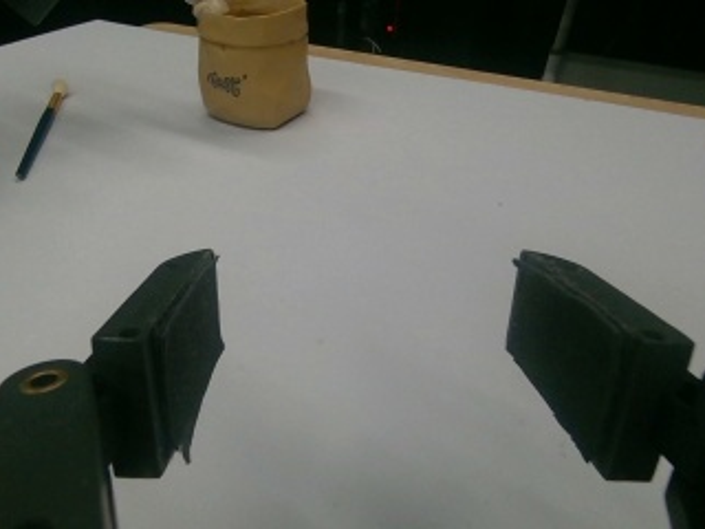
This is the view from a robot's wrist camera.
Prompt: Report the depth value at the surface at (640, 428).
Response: 7.4 cm

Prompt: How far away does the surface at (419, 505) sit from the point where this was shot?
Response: 14.5 cm

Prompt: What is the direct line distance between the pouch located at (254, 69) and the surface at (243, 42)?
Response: 1.8 cm

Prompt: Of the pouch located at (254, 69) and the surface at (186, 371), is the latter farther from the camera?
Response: No

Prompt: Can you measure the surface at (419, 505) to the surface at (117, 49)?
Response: 55.2 cm

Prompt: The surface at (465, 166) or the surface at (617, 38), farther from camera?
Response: The surface at (617, 38)

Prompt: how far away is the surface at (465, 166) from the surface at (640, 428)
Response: 25.2 cm

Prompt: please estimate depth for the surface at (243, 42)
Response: 30.8 cm

